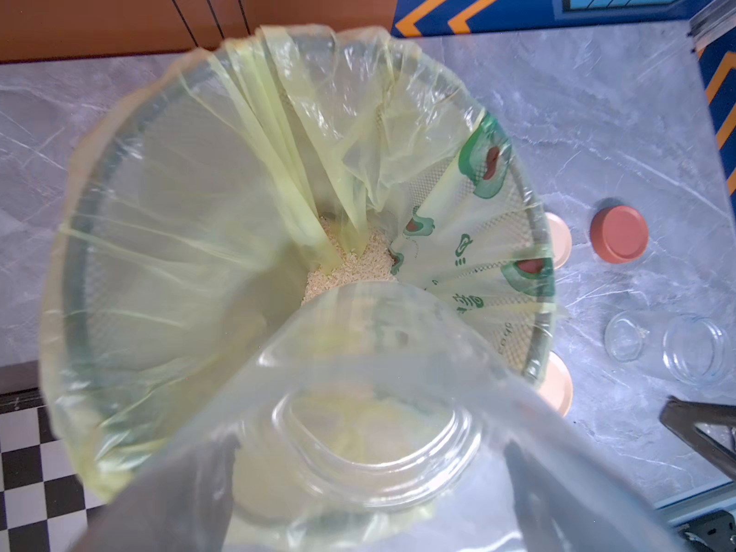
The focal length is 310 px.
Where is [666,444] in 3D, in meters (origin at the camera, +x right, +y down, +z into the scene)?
(0.455, 0.239, 0.458)

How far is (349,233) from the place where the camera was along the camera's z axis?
0.35 m

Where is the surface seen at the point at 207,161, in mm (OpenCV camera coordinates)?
(-85, -57, 167)

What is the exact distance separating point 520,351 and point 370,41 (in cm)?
17.0

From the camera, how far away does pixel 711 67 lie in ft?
1.77

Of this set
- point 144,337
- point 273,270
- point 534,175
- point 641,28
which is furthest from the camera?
point 641,28

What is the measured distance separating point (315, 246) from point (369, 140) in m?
0.13

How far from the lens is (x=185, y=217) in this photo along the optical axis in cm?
17.0

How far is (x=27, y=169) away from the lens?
0.39m

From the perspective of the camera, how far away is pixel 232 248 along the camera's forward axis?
0.693 feet

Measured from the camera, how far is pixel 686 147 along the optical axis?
493 mm

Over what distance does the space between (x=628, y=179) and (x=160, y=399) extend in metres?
0.64

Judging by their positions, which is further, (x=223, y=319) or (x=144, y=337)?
(x=223, y=319)

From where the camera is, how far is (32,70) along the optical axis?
1.284 feet

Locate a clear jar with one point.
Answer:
(376, 430)

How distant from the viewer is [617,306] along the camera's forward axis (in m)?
0.46

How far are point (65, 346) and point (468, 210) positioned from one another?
0.22m

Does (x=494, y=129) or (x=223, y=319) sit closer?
(x=494, y=129)
